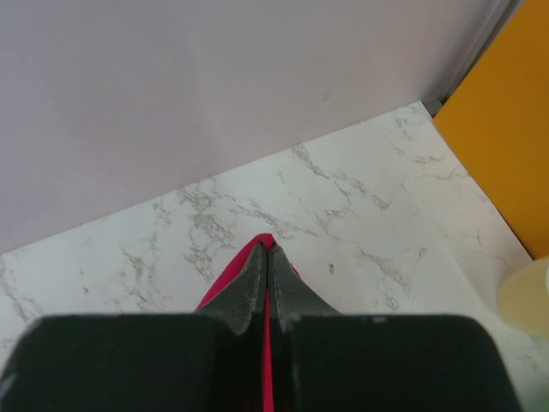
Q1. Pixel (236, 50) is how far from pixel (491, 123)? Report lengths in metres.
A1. About 0.305 metres.

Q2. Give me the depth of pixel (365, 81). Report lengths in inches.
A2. About 16.1 inches.

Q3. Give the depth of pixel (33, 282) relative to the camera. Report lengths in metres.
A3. About 0.421 metres.

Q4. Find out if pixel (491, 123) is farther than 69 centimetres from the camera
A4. No.

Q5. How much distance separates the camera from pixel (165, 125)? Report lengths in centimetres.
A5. About 34.8 centimetres.

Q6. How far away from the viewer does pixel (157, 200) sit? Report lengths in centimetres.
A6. About 45.5 centimetres.

